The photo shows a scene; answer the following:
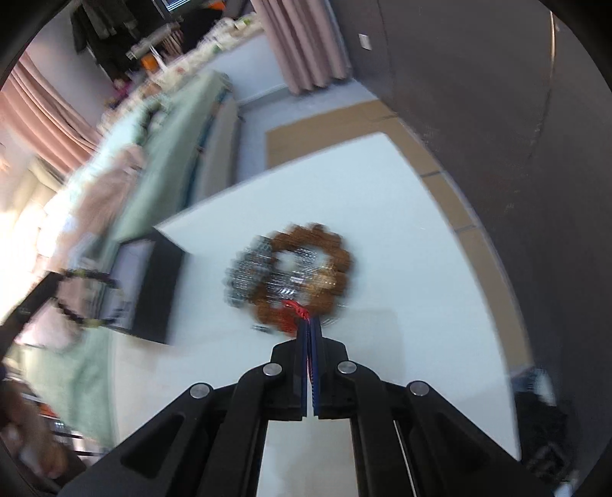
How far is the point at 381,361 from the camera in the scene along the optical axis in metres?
0.146

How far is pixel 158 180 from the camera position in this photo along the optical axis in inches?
18.37

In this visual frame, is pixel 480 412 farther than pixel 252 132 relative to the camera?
No

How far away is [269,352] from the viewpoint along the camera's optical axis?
17.7 cm

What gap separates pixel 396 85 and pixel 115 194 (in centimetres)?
111.8

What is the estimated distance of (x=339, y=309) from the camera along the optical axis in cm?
17.5

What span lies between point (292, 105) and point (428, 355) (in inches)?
62.41

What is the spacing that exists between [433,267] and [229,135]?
3.849ft

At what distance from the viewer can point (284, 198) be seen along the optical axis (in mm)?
248

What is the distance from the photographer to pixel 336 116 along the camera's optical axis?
1.069 m

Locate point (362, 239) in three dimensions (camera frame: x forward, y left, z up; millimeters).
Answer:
(195, -48, 19)

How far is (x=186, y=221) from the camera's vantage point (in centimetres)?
29.5

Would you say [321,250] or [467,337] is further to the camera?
[321,250]

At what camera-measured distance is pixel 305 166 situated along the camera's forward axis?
0.859ft

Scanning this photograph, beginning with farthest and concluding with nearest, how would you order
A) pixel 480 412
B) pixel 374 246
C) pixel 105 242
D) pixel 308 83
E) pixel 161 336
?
pixel 308 83
pixel 105 242
pixel 161 336
pixel 374 246
pixel 480 412

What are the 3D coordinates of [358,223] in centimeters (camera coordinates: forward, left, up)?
(20.2, -4.6, 3.3)

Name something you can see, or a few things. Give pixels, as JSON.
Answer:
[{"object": "knobbly brown bead ring", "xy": [328, 263]}]

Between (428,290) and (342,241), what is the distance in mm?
83
